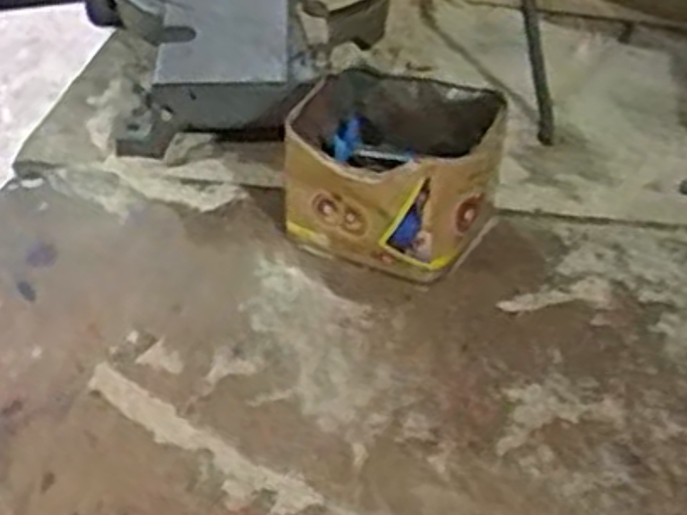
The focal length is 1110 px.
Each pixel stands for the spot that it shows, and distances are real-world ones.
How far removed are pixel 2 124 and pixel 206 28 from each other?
1.393 m

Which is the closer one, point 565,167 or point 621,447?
point 621,447

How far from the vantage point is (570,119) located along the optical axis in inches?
32.32

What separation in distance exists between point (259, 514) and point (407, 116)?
291 millimetres

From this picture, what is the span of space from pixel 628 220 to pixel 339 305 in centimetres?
19.9

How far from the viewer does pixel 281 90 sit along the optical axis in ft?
2.469

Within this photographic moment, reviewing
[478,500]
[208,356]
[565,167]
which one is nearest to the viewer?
[478,500]

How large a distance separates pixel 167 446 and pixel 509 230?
265 millimetres

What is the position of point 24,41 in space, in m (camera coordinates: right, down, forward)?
(-0.653, -0.443, 2.226)

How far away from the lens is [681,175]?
29.27 inches

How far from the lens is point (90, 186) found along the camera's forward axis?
0.761 m

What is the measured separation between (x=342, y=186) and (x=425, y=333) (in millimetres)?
98

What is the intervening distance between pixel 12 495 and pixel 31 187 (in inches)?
11.12

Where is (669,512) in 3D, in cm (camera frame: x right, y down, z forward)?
(15.2, 11.9, 53.3)

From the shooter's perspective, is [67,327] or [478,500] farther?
[67,327]

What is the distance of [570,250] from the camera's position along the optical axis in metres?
0.687

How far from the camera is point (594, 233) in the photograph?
27.57 inches

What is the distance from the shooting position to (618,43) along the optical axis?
2.884 ft

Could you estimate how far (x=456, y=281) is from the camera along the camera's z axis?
666 mm

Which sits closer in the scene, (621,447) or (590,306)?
(621,447)

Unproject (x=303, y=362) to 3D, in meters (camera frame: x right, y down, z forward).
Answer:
(-0.022, 0.058, 0.615)

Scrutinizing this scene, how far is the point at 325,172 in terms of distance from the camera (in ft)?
2.129

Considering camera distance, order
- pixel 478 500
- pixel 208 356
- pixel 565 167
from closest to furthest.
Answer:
pixel 478 500 → pixel 208 356 → pixel 565 167
